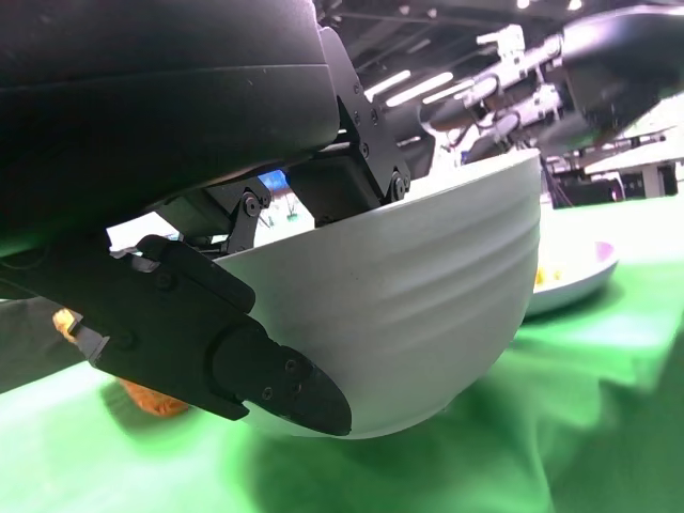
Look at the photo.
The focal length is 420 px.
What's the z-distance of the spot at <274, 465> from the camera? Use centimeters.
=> Its depth is about 21.7 centimeters.
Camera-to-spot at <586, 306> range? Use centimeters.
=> Somewhere near 31.3 centimeters.
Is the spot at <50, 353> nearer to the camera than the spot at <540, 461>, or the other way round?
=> The spot at <540, 461> is in front.
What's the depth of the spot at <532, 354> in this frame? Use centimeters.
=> That's 26.1 centimeters.
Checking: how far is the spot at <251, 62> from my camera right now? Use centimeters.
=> About 6.2 centimeters from the camera.
